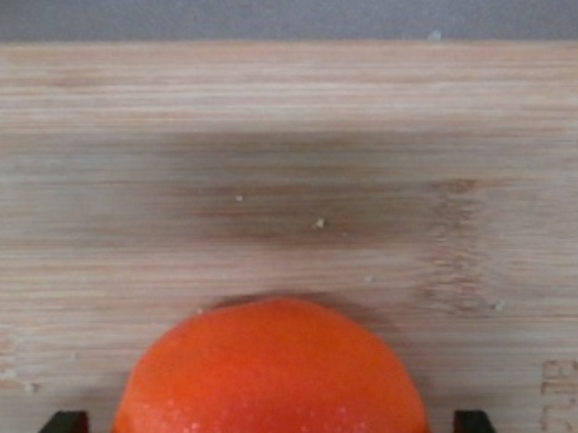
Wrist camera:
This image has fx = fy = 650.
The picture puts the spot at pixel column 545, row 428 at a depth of 18 centimeters.
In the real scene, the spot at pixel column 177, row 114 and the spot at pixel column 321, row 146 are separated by 4 centimeters, point to point.
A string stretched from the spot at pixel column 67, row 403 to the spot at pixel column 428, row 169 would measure 12 centimeters.
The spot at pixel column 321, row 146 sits 16 centimeters from the camera.
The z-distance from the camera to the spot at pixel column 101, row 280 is 17 centimeters.
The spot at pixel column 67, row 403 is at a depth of 18 centimeters.
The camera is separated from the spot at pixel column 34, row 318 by 17 centimeters.
